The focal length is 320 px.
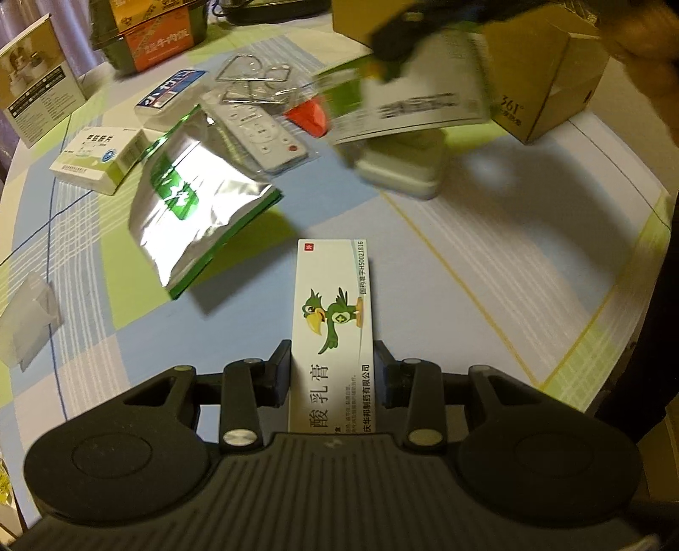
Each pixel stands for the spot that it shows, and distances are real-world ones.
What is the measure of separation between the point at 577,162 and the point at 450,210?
19.2 cm

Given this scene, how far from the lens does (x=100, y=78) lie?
1.236ft

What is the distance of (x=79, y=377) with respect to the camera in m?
0.163

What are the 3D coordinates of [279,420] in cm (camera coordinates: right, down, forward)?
(-2.9, 7.9, 15.3)

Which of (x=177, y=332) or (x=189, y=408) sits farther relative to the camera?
(x=177, y=332)

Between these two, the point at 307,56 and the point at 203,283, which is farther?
the point at 307,56

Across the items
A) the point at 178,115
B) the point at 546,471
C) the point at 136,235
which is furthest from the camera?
the point at 178,115

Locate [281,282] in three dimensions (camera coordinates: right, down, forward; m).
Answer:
(-0.033, 0.007, 0.195)

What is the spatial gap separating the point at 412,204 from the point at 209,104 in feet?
0.720

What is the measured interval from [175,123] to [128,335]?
0.729 feet

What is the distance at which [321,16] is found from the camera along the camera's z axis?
0.414 m

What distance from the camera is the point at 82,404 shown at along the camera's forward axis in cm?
15.3

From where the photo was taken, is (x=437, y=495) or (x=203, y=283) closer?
(x=437, y=495)

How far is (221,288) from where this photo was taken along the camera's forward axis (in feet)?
0.635

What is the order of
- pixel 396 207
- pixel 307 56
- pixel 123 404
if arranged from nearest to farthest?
pixel 123 404 → pixel 396 207 → pixel 307 56

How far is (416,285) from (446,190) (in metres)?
0.086

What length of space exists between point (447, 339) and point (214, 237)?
14.3 cm

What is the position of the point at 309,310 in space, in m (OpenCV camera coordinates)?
(-0.011, 0.018, 0.146)

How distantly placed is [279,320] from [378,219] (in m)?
0.095

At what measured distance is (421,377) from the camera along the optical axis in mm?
90

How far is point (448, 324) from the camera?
0.585 ft

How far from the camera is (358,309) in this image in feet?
0.476

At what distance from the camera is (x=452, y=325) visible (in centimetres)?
17.8
